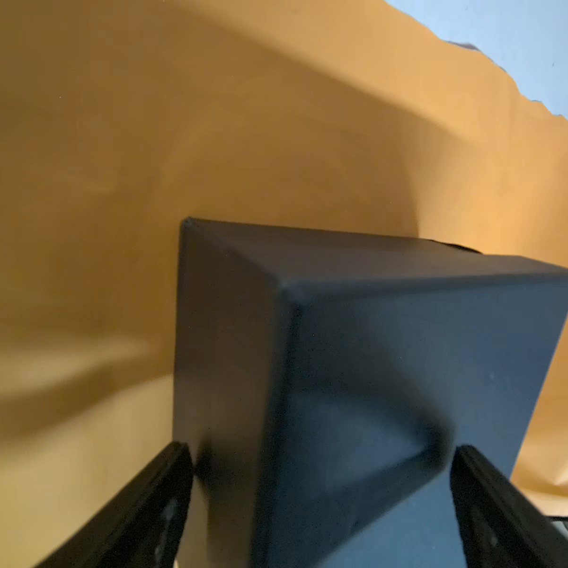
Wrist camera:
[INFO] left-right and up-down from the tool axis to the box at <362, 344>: 8 millimetres right, 48 millimetres up.
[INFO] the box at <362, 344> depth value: 65 millimetres.
